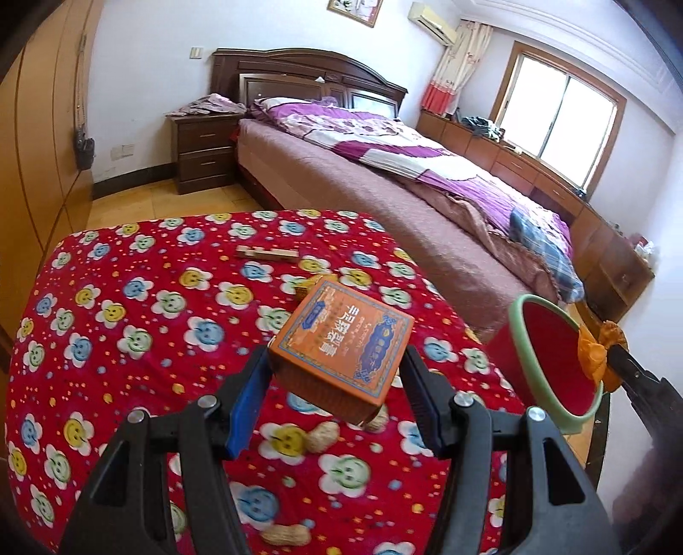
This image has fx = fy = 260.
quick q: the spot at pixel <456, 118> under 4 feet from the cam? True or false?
false
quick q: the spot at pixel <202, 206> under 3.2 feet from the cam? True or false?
false
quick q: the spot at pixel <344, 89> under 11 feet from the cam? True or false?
true
